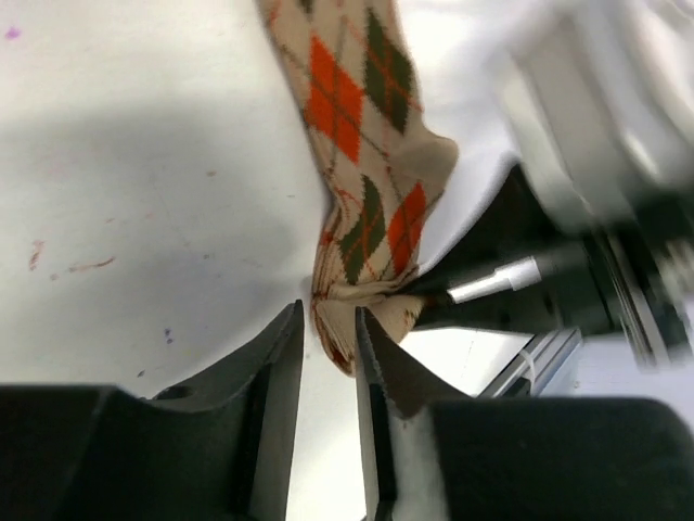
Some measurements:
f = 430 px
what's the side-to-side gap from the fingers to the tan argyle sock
It comes to 2.5 centimetres right.
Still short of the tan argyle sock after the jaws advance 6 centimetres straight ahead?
yes
